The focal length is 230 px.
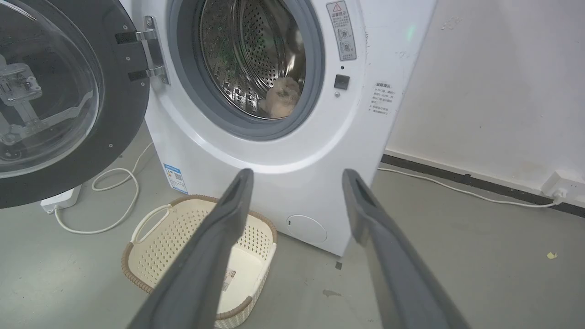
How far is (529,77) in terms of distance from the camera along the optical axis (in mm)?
647

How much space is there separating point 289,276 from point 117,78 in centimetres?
60.8

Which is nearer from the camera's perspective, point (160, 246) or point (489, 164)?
point (160, 246)

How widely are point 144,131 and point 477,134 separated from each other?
4.788 feet

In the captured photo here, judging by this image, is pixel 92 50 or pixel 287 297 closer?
pixel 92 50

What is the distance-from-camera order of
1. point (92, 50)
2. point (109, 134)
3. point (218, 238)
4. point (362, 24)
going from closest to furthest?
point (218, 238), point (362, 24), point (92, 50), point (109, 134)

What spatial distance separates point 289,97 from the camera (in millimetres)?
578

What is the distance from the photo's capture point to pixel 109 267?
1.898 feet

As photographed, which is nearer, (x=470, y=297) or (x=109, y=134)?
(x=109, y=134)

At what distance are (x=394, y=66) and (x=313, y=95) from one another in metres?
0.14

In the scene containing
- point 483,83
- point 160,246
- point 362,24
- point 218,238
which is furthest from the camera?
point 483,83

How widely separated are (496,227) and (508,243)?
6.5 centimetres

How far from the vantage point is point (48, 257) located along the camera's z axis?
1.923 feet

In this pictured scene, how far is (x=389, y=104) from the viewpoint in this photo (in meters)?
0.34

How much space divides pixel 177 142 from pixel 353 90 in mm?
486

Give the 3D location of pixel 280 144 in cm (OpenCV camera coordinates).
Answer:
(-2.4, -4.2, 49.6)

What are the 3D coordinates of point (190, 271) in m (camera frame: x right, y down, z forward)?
(-0.028, 0.030, 0.061)

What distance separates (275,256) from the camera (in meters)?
0.64

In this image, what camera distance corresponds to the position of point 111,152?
1.604 ft

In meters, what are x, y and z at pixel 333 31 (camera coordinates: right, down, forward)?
(0.064, -0.199, 0.335)

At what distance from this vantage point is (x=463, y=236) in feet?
2.35

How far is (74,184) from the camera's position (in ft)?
1.51

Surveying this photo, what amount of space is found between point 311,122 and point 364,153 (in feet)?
0.39
